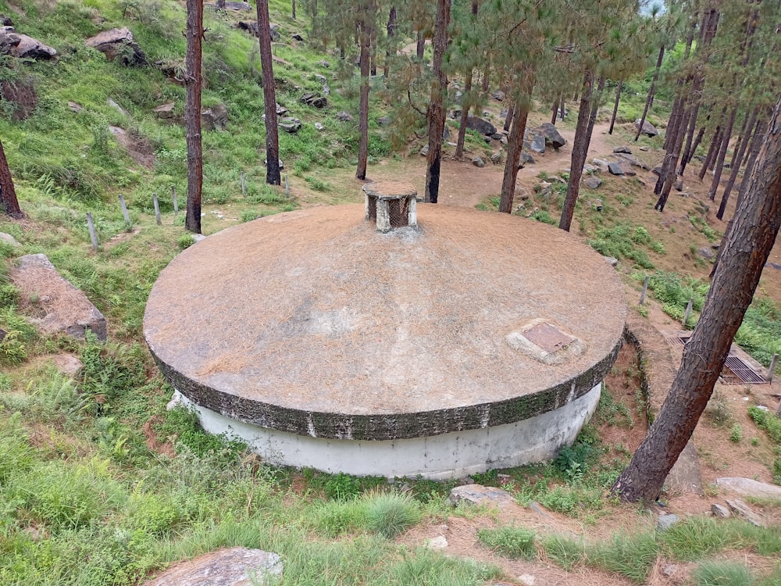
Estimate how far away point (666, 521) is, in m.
5.398
